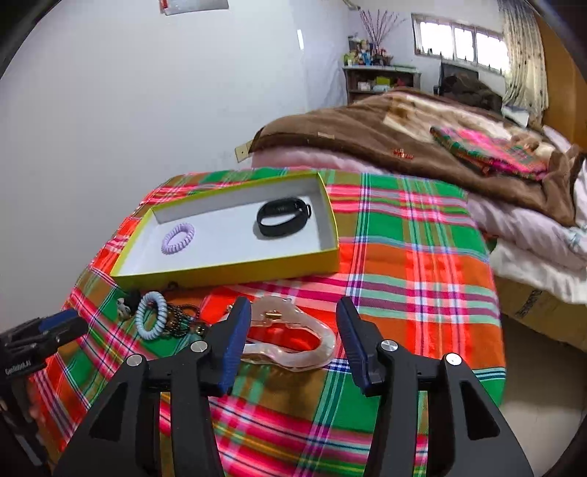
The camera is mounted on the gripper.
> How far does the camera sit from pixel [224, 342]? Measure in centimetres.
Approx. 8.1 cm
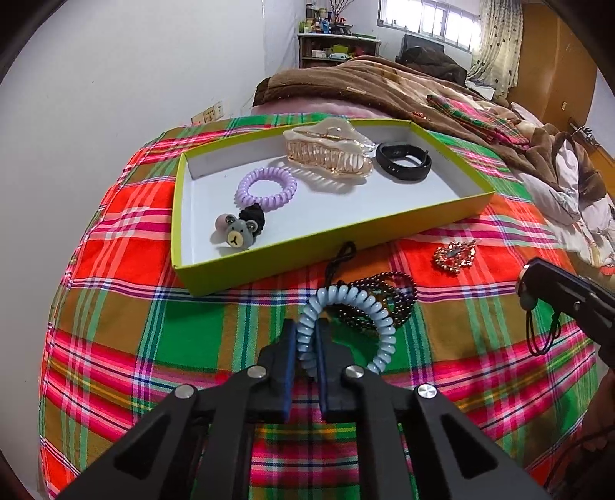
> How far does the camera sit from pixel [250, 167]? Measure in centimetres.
Approx. 22.3 cm
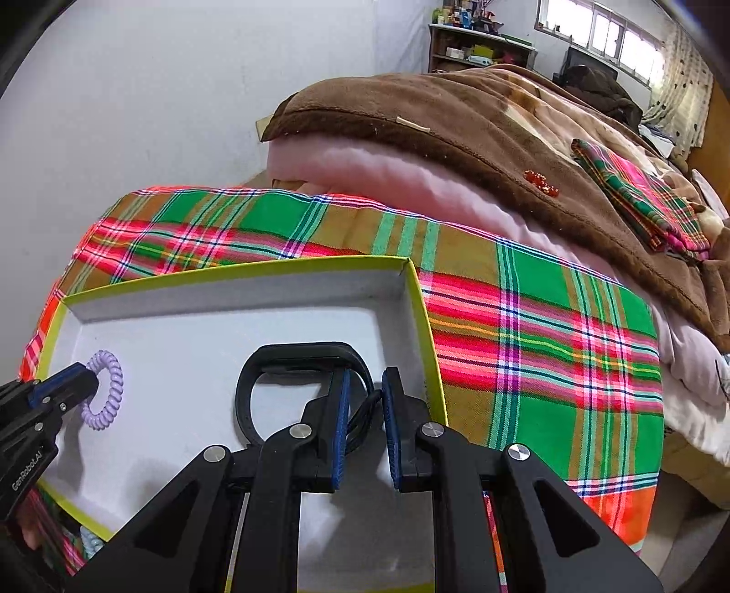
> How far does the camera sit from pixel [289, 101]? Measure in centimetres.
Approx. 32.6 cm
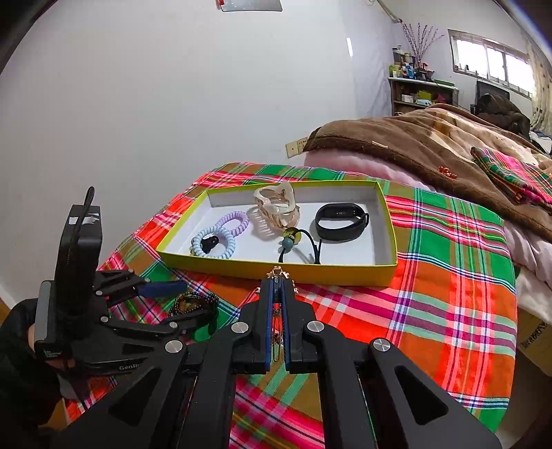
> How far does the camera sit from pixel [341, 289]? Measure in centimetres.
Approx. 19.3 cm
